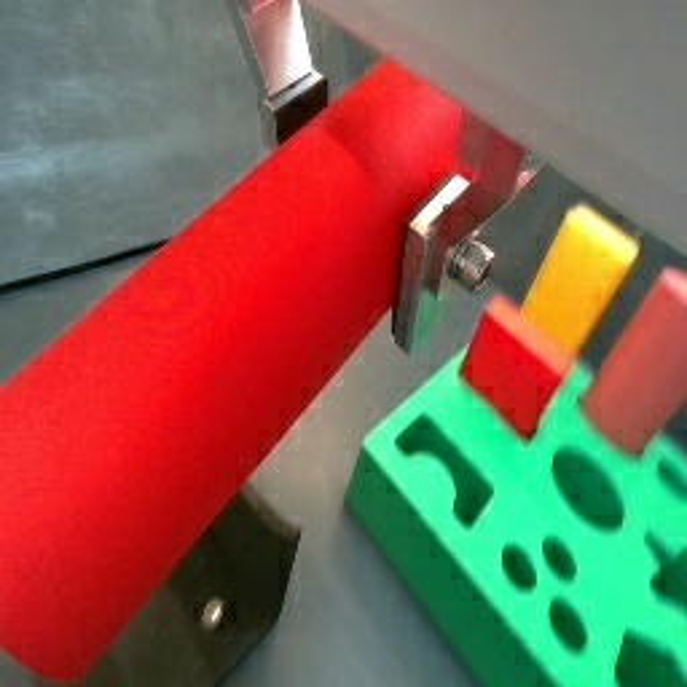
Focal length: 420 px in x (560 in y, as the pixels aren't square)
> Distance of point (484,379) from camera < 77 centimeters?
yes
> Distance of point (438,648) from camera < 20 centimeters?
no
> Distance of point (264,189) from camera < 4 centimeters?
no
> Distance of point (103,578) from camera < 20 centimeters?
yes
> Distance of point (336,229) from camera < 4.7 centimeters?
no
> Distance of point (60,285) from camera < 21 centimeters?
no
